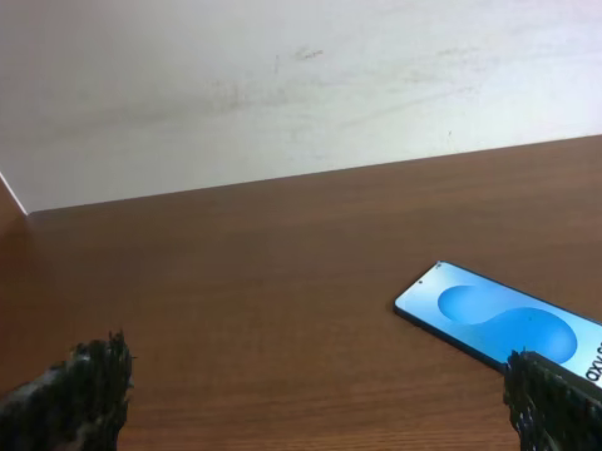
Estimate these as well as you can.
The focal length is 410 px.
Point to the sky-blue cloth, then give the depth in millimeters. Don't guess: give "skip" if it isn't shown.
skip

